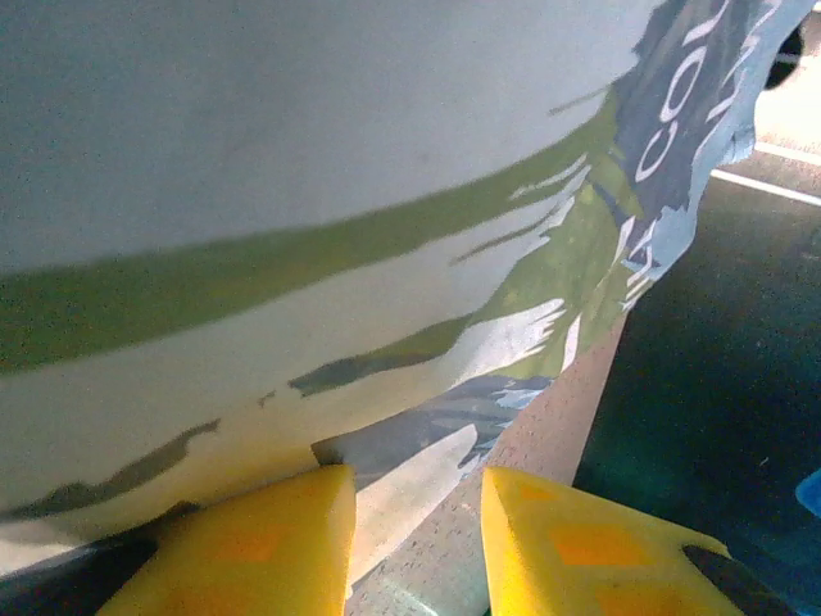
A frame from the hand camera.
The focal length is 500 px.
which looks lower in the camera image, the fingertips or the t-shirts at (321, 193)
the fingertips
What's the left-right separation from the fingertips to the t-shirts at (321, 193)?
left: 1.2 cm
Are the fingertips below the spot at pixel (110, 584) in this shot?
no
